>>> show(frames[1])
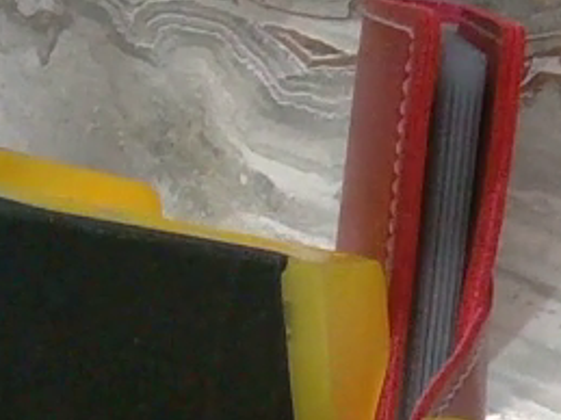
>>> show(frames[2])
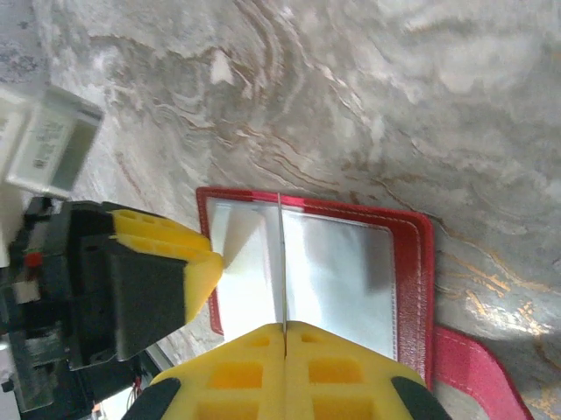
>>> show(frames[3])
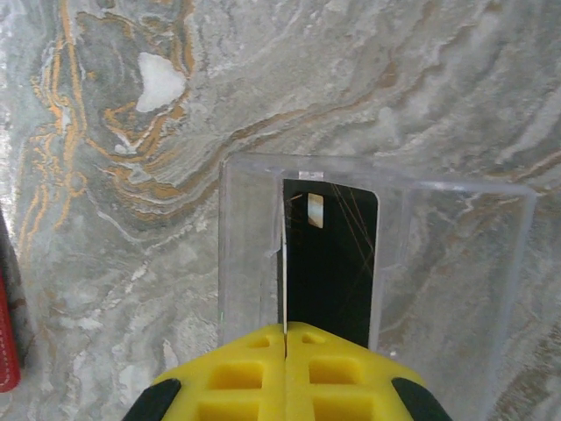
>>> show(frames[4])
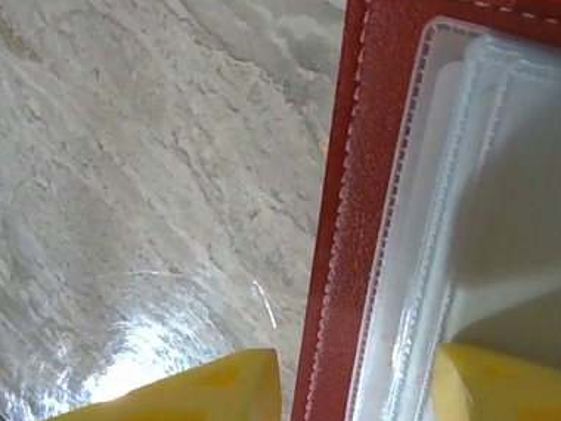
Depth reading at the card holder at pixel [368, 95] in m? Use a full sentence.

The z-distance from the camera to the card holder at pixel [368, 95] is 0.085 m.

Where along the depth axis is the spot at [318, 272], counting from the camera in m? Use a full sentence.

The range from the camera to the spot at [318, 272] is 0.106 m.

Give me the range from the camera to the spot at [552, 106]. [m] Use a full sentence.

In this image, the depth of the spot at [552, 106] is roughly 0.067 m.

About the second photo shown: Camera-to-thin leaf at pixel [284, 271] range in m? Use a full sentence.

By my estimate, the thin leaf at pixel [284, 271] is 0.175 m from the camera.

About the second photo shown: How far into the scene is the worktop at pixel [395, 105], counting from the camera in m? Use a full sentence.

Relative to the camera, the worktop at pixel [395, 105] sits at a depth of 0.115 m.

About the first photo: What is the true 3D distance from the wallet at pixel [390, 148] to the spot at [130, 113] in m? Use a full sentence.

The distance separating the wallet at pixel [390, 148] and the spot at [130, 113] is roughly 0.126 m.

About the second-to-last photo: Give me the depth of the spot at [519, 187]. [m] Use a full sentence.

The estimated depth of the spot at [519, 187] from the camera is 0.158 m.

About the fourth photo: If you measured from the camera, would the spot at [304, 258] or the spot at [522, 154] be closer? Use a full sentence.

For the spot at [304, 258] versus the spot at [522, 154], closer to the camera is the spot at [522, 154].

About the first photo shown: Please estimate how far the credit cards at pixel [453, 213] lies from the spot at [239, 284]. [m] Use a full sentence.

The direct distance between the credit cards at pixel [453, 213] and the spot at [239, 284] works out to 0.046 m.

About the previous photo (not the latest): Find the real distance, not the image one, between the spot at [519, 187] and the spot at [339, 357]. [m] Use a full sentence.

The spot at [519, 187] and the spot at [339, 357] sit about 0.138 m from each other.

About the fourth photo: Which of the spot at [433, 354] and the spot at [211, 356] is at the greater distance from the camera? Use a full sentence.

Given the spot at [433, 354] and the spot at [211, 356], the farther one from the lens is the spot at [211, 356].

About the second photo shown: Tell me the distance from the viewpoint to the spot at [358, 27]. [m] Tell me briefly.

The spot at [358, 27] sits 0.119 m from the camera.

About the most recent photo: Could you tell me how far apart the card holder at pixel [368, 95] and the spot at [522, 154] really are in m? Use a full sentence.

Going straight from the card holder at pixel [368, 95] to the spot at [522, 154] covers 0.025 m.

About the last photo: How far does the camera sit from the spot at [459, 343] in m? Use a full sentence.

The z-distance from the camera to the spot at [459, 343] is 0.088 m.

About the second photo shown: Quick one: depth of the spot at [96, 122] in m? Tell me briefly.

The depth of the spot at [96, 122] is 0.143 m.

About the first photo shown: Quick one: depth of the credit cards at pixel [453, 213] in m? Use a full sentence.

The credit cards at pixel [453, 213] are at a depth of 0.122 m.

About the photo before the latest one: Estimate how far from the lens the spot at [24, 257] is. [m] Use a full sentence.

In camera coordinates, the spot at [24, 257] has a depth of 0.137 m.

